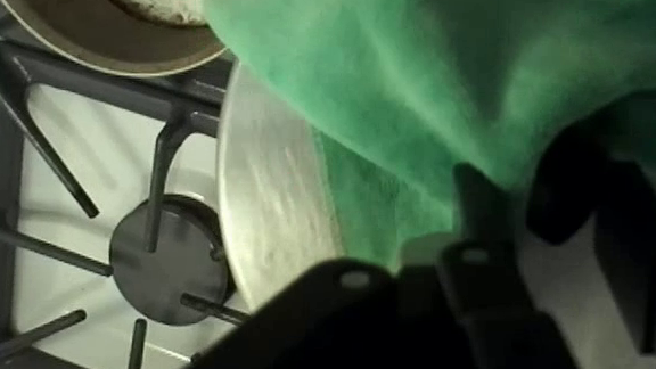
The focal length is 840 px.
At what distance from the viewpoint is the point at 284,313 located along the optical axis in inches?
4.53

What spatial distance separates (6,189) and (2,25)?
0.11 m

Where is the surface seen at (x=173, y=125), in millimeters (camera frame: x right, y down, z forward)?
(-86, -34, 477)

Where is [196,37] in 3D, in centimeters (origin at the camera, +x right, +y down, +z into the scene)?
(-6.5, -7.4, 41.9)

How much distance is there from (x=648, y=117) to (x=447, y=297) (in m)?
0.07

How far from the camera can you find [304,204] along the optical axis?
0.653ft

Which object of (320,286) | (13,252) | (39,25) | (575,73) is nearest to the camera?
(320,286)

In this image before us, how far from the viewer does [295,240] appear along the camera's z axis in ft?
0.66

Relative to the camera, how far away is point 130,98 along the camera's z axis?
493mm

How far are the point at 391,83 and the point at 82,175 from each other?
1.410ft

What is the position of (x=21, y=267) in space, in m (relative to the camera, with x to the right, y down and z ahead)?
(-0.202, 0.053, 0.582)

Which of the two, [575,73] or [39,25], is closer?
[575,73]

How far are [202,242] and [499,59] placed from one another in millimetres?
378

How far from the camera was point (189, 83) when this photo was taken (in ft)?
1.57

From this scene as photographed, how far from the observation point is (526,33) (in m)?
0.16

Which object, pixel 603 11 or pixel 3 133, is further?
pixel 3 133

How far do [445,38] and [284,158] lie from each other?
0.06m

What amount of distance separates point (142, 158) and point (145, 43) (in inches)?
4.90

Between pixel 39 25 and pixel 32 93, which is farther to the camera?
pixel 32 93

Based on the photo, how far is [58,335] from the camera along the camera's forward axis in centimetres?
58.9

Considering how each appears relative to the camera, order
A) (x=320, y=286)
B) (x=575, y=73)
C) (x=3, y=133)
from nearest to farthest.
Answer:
(x=320, y=286), (x=575, y=73), (x=3, y=133)

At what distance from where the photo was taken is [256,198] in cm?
20.5

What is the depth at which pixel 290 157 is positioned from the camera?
20.1 cm
